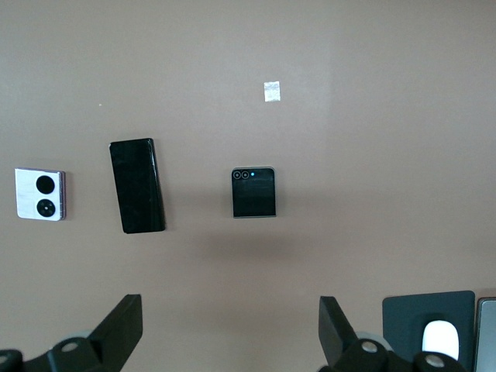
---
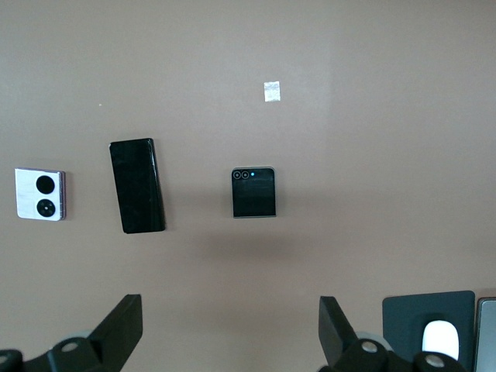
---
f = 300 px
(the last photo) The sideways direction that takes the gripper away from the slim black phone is right.
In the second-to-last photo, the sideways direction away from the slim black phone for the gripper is right.
